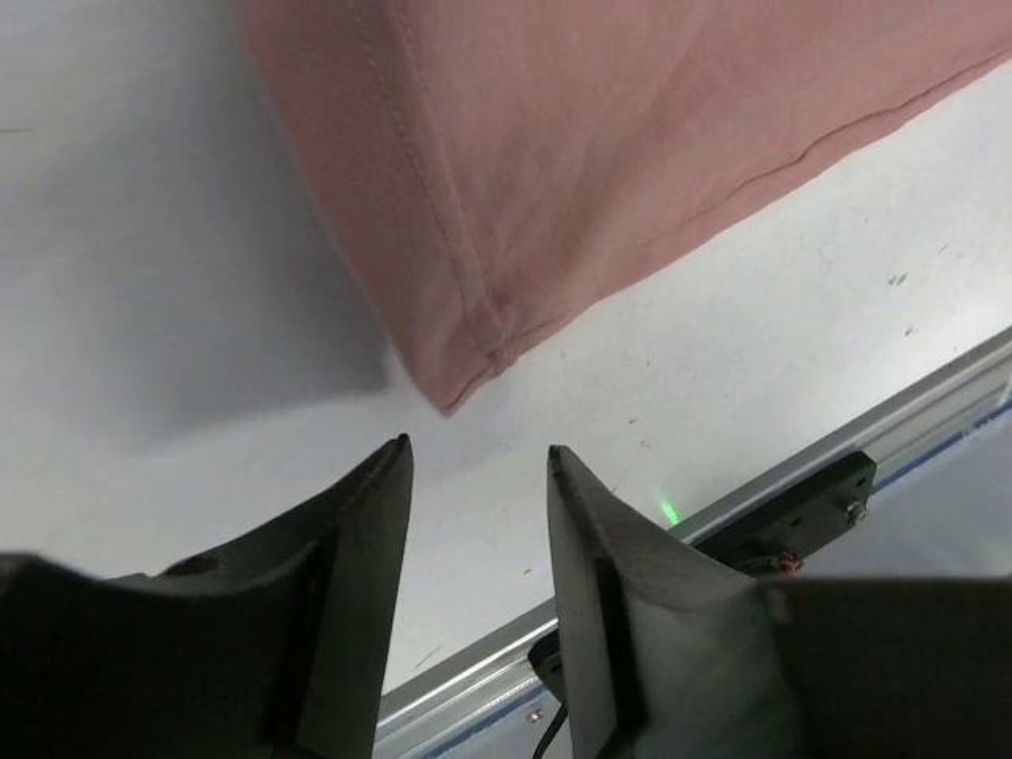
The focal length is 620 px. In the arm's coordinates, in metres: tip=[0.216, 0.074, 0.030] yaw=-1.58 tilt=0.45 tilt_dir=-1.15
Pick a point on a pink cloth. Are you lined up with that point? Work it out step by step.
Pink cloth: pixel (511, 158)
Spot straight below the gripper: (445, 394)
Gap right in the picture ≈ 0.020 m
Gap up in the picture ≈ 0.060 m
Picture right, in the arm's axes = (cos(yaw), sin(yaw)) = (cos(-1.58), sin(-1.58)) = (-0.009, -1.000)
Picture up, in the arm's axes = (-sin(yaw), cos(yaw)) = (1.000, -0.009)
Move = gap right * picture right + gap up * picture up = 0.020 * (-0.009, -1.000) + 0.060 * (1.000, -0.009) = (0.060, -0.021) m
Goal = tip + move = (0.216, 0.074) + (0.060, -0.021) = (0.276, 0.053) m
Length of the move = sqrt(0.060^2 + (-0.021)^2) = 0.064 m
Lined up (within 0.02 m)? 0.064 >= 0.02, so no
